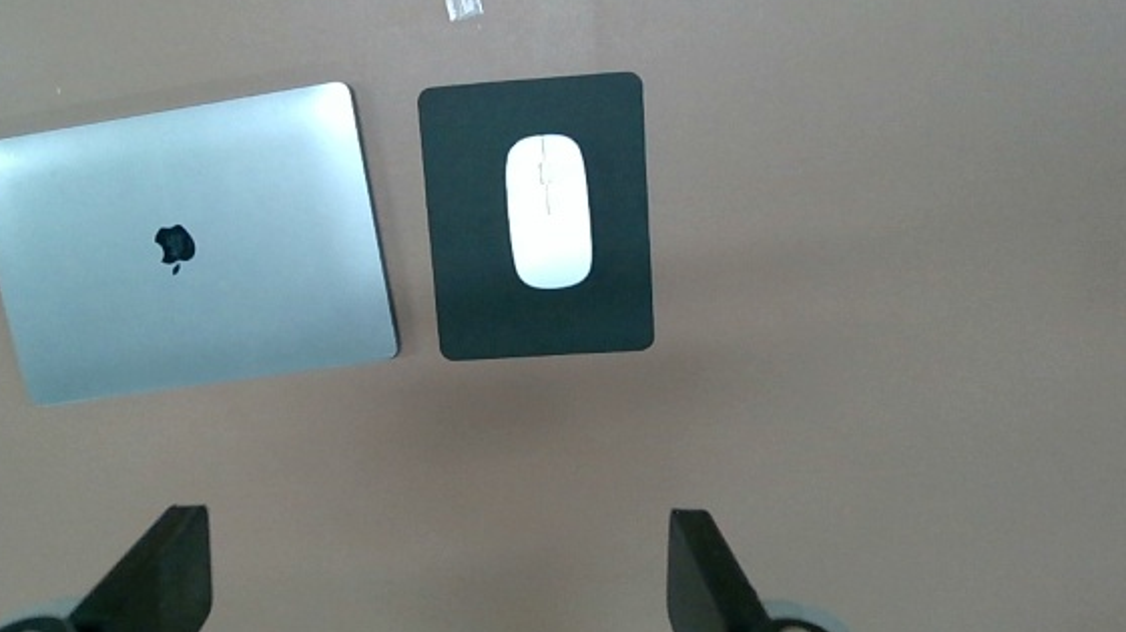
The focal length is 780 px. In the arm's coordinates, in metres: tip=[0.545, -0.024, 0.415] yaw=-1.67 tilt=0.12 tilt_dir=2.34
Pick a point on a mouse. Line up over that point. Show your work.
Mouse: at (548, 205)
Going straight down, the gripper lands at: (520, 215)
Gap right in the picture ≈ 0.021 m
Gap up in the picture ≈ 0.007 m
Picture right, in the arm's axes = (cos(yaw), sin(yaw)) = (cos(-1.67), sin(-1.67)) = (-0.099, -0.995)
Picture up, in the arm's axes = (-sin(yaw), cos(yaw)) = (0.995, -0.099)
Move = gap right × picture right + gap up × picture up = 0.021 × (-0.099, -0.995) + 0.007 × (0.995, -0.099) = (0.005, -0.022) m
Target = tip + move = (0.545, -0.024) + (0.005, -0.022) = (0.550, -0.046) m
Length of the move = √(0.005² + (-0.022)²) = 0.023 m
Lined up to begin with (within 0.02 m)? 0.023 ≥ 0.02, so no
